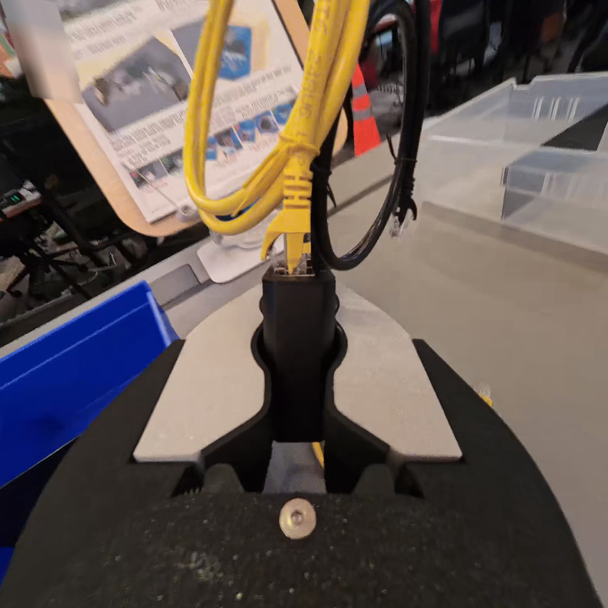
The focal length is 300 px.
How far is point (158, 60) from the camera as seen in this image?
37.4 cm

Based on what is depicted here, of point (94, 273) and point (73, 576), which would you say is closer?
point (73, 576)

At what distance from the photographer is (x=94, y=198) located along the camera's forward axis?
149.7cm

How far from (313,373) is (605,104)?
1.859 ft

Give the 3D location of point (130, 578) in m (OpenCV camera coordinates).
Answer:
(-0.025, 0.039, 0.042)

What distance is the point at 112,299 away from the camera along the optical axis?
33.1 cm

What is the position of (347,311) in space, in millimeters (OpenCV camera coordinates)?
(15, 3, 107)

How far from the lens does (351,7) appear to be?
0.08 m

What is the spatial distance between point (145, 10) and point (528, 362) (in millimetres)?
565

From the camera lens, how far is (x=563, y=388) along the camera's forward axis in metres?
0.23

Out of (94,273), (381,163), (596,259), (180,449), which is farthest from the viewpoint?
(94,273)

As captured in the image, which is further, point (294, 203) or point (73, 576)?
point (294, 203)

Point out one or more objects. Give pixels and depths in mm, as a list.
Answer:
- black switch [297, 339]: 86 mm
- tray [545, 165]: 307 mm
- bin [42, 398]: 333 mm
- worktop [487, 339]: 280 mm

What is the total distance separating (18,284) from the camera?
2.71 meters

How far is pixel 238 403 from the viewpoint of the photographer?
72 millimetres

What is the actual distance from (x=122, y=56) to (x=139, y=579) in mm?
503

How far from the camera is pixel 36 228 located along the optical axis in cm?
198.4

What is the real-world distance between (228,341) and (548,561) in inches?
3.25
